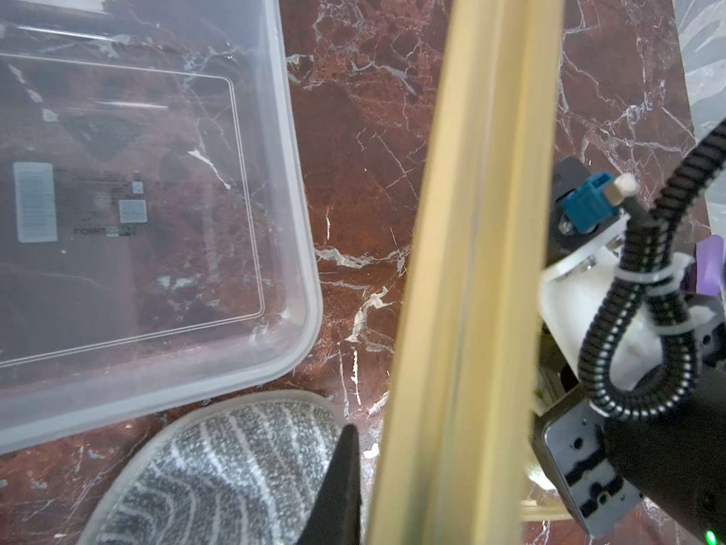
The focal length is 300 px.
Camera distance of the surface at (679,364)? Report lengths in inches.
3.8 inches
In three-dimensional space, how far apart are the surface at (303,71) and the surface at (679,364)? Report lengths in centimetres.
23.9 centimetres
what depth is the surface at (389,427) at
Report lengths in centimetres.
5.8 centimetres
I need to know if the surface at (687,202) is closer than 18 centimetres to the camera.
yes
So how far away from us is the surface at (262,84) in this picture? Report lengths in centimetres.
19.4 centimetres
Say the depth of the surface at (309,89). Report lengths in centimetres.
20.5 centimetres
